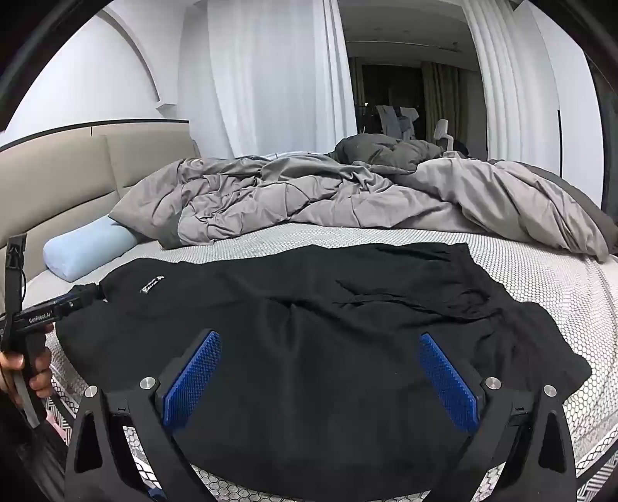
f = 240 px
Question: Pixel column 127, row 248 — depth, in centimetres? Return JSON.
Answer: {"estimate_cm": 80.6}

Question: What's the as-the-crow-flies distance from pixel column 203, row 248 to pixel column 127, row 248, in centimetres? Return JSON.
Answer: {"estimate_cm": 47.8}

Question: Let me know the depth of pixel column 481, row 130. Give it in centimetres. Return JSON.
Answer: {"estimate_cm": 262.0}

